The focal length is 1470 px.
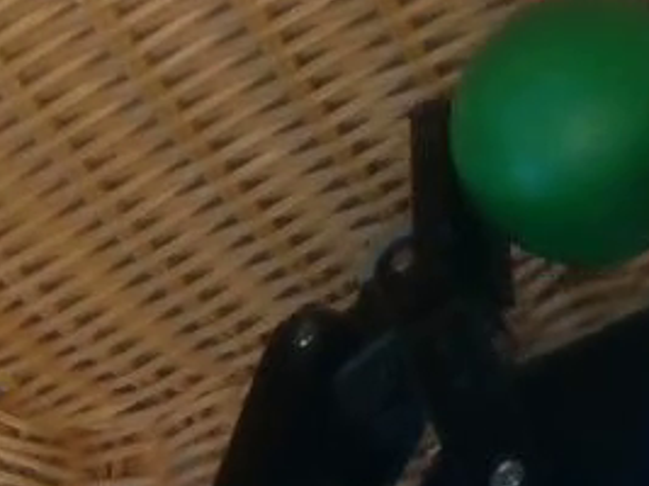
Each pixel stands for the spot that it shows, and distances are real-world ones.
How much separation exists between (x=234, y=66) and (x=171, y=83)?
1.4cm

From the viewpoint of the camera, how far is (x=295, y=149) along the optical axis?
30.1cm

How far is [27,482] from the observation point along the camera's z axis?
0.347 meters

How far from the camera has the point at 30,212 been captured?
317 millimetres

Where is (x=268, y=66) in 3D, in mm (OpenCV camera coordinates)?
(-11, -34, 291)

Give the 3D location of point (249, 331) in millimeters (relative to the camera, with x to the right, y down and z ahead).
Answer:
(-17, 20, 326)

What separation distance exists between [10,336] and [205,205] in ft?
0.193

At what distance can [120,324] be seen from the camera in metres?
0.331

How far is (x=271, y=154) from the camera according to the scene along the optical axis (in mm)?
302

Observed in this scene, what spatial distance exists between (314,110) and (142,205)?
4.4 centimetres

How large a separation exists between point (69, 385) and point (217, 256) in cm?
5.3

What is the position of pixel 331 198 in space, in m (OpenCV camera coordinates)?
(0.002, -0.009, 0.305)

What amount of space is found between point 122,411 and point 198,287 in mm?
43

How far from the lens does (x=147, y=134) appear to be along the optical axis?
0.990 ft

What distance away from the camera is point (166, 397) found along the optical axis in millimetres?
342

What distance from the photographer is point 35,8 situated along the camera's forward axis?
29.2 cm

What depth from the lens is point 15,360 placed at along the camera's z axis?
339 mm
